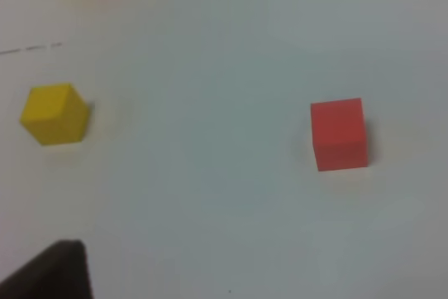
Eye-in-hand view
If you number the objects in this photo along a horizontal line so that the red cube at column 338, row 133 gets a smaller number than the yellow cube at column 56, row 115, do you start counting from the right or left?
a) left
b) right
b) right
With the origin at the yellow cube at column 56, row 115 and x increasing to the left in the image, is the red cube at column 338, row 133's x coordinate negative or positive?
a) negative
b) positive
a) negative
